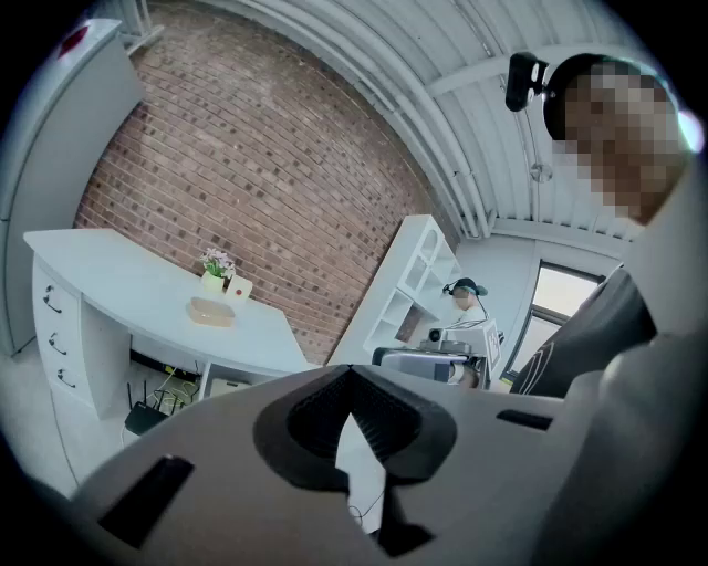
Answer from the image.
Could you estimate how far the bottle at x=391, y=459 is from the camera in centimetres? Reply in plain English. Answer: There isn't a bottle in this view.
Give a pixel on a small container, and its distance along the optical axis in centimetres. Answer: x=210, y=313, 46.3 cm
